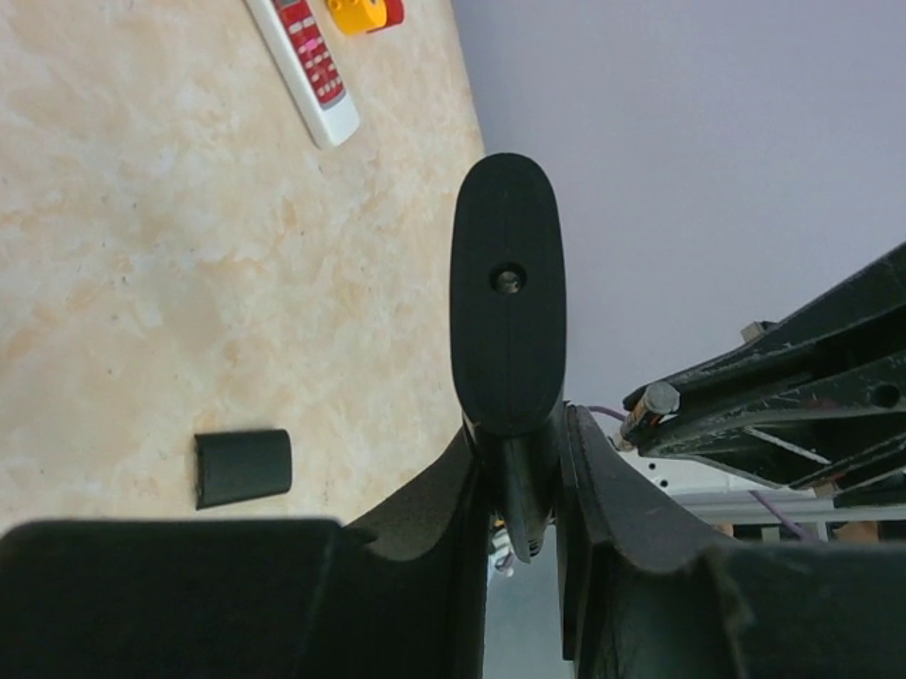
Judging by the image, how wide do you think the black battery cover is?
around 0.040 m
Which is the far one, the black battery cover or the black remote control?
the black battery cover
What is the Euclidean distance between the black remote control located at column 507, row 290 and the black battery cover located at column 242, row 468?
around 0.314 m
